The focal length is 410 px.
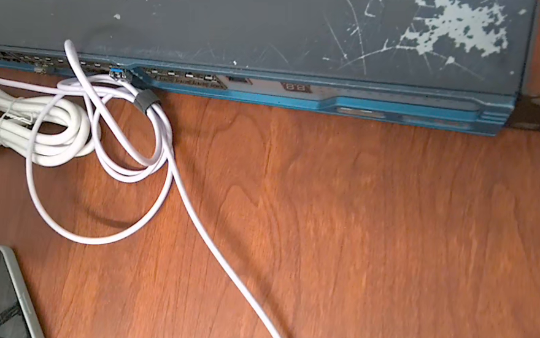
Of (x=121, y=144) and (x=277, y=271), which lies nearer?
(x=277, y=271)

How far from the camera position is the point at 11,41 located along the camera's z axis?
30.1cm

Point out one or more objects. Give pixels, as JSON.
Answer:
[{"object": "white charging cable", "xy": [256, 310]}, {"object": "bundled white cord", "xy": [8, 126]}]

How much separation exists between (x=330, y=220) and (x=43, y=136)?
0.215m

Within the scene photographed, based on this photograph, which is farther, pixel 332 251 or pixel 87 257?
pixel 87 257

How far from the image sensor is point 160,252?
10.81 inches

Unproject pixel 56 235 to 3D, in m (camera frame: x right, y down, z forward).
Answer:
(-0.170, 0.049, 0.301)

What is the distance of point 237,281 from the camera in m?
0.252

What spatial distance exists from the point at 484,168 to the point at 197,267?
167 millimetres

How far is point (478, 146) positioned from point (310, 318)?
121 mm

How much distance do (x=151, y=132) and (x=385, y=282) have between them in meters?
0.180

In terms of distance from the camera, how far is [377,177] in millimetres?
247

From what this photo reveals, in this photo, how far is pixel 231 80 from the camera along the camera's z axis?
0.837 ft

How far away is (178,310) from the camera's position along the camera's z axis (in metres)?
0.262

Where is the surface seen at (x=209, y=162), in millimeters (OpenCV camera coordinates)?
(-43, -4, 278)

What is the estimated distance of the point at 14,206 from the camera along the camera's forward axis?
1.049 ft

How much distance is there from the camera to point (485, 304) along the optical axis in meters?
0.222

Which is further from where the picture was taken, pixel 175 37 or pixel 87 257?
pixel 87 257
